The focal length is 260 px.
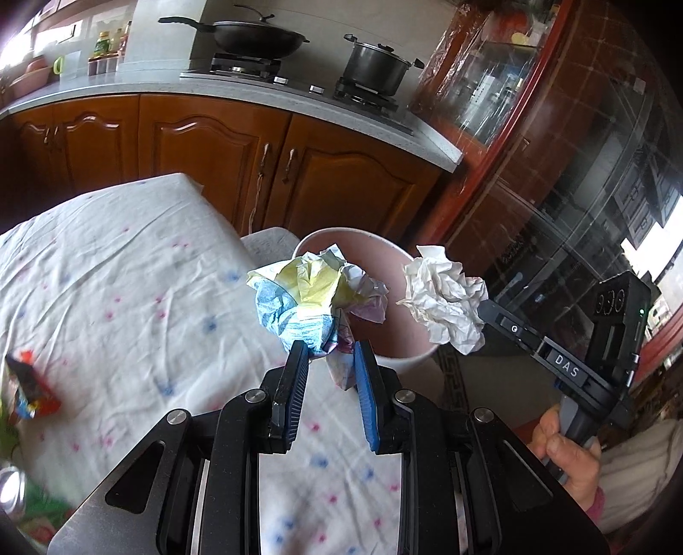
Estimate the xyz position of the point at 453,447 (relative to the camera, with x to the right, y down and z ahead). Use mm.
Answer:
(39, 52, 63)

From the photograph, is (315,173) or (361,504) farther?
(315,173)

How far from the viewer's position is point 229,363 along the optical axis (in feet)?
0.669

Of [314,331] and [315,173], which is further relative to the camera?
[315,173]

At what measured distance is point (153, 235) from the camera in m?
0.255

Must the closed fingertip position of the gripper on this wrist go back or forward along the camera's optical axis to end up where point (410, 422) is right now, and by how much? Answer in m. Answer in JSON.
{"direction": "back", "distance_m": 0.062}

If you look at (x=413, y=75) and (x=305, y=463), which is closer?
(x=305, y=463)

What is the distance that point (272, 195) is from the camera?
2.419ft

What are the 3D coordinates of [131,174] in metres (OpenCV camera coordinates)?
(-0.636, -0.340, 0.622)

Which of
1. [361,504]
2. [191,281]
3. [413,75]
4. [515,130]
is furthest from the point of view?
[413,75]

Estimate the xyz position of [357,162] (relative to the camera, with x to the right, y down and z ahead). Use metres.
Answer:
(0.078, -0.321, 0.664)

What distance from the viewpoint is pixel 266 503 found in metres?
0.136

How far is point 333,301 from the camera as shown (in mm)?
125

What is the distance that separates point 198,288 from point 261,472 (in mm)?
179

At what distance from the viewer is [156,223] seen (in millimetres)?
266

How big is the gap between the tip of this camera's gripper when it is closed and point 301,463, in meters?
0.114

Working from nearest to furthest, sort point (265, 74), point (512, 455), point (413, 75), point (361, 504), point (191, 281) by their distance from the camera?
point (512, 455) → point (361, 504) → point (191, 281) → point (265, 74) → point (413, 75)

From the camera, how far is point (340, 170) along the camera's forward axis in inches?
26.86

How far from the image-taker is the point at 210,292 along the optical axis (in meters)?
0.241

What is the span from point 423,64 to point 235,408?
992mm

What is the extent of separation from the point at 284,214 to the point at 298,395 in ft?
2.474

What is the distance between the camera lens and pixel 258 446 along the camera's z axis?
66mm

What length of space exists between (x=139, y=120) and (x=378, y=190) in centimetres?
74.7

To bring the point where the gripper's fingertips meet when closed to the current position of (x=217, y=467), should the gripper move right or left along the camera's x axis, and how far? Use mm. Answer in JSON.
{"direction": "left", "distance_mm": 27}

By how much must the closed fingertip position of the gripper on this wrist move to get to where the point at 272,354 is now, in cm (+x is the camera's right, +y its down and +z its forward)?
(-4.9, 3.1, 9.2)

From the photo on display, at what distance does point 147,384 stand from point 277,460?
11.9 centimetres

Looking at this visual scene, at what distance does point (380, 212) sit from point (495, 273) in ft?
1.308
